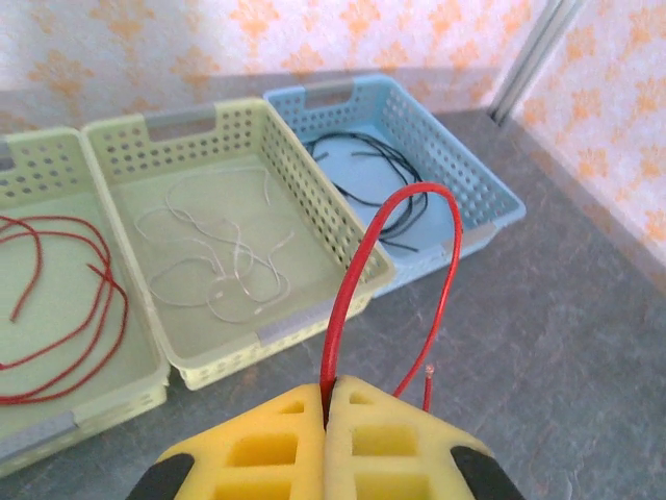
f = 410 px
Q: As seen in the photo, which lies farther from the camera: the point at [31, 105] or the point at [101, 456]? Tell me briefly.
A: Looks like the point at [31, 105].
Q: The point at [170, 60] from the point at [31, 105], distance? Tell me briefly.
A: About 15.8 cm, straight-line.
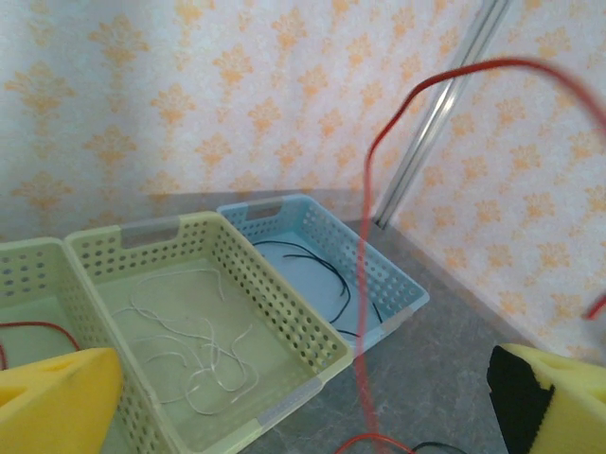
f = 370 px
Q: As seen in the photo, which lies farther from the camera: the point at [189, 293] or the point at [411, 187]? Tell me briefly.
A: Looks like the point at [411, 187].
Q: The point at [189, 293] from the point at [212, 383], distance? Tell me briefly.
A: About 14.0 cm, straight-line.
